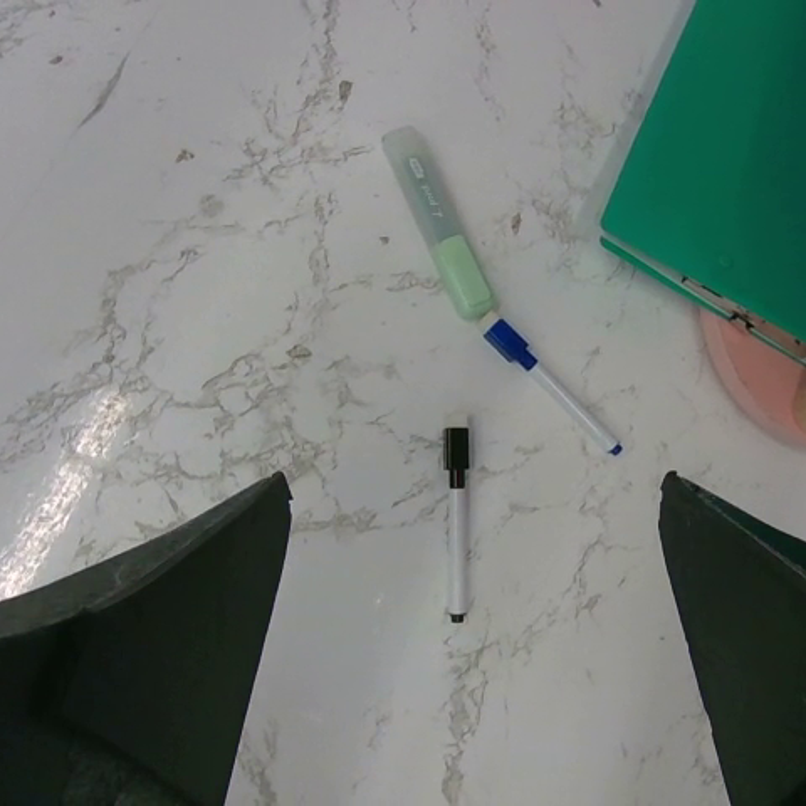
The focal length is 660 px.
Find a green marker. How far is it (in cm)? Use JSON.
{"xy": [467, 286], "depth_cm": 37.3}
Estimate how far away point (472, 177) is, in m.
0.40
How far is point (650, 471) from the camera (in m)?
0.39
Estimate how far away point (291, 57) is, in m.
0.39
